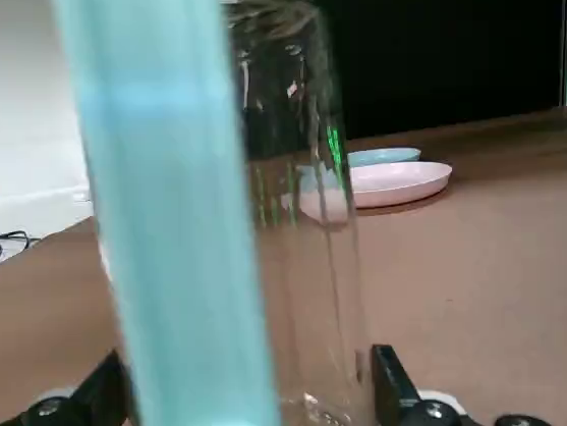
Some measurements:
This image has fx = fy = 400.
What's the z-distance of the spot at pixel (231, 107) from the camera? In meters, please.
0.079 m.

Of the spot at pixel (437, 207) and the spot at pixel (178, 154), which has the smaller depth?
The spot at pixel (178, 154).

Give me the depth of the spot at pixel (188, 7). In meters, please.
0.072 m.

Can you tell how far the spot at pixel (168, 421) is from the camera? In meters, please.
0.085 m.

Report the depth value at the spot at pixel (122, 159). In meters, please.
0.075 m.

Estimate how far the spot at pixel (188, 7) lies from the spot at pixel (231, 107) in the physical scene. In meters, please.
0.019 m.

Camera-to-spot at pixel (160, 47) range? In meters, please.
0.071 m.

